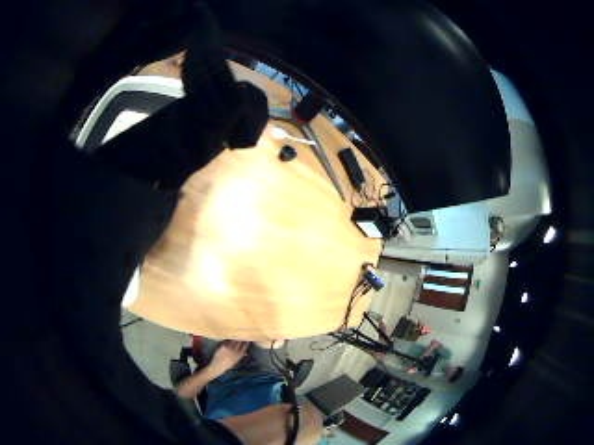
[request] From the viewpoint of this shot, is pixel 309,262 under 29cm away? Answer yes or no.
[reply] No.
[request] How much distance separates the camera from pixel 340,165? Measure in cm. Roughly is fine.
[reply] Pixel 340,165 sits about 48cm away.
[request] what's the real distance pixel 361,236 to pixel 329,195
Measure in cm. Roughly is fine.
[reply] About 22cm apart.
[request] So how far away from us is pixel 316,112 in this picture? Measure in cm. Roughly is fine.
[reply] 36cm.
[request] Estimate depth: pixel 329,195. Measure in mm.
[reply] About 445mm.
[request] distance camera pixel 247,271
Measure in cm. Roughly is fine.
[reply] Somewhere near 30cm.
